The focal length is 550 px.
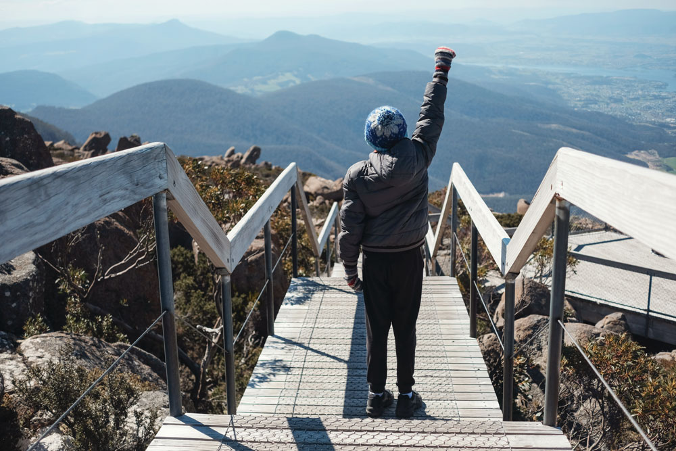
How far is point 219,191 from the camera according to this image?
7.57 meters

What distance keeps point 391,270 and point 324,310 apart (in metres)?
1.80

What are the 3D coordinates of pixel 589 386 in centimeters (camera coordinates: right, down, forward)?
(204, 131, 450)

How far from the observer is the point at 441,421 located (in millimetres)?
2447

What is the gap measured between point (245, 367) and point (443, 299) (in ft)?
8.30

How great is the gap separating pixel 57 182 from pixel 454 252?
3953 mm

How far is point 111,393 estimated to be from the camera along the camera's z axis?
3.41m

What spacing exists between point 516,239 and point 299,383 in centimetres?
157

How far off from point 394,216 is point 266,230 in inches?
51.7

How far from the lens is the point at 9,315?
449cm

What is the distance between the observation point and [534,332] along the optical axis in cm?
616

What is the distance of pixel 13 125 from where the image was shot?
9430mm

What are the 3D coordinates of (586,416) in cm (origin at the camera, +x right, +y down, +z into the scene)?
(206, 158, 459)

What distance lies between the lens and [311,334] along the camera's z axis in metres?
3.96

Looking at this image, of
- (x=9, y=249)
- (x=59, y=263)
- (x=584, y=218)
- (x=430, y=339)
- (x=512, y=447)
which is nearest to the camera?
(x=9, y=249)

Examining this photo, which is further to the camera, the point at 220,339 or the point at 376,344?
the point at 220,339

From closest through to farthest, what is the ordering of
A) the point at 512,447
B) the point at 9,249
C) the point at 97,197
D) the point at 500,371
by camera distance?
the point at 9,249
the point at 97,197
the point at 512,447
the point at 500,371

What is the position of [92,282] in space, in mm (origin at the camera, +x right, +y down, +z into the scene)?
(-2577, 604, 5828)

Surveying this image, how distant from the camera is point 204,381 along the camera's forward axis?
5.30 meters

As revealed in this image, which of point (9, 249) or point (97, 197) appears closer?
point (9, 249)

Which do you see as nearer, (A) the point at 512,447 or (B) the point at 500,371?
(A) the point at 512,447

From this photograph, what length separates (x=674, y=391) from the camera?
3.94 metres

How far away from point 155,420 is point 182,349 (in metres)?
2.89
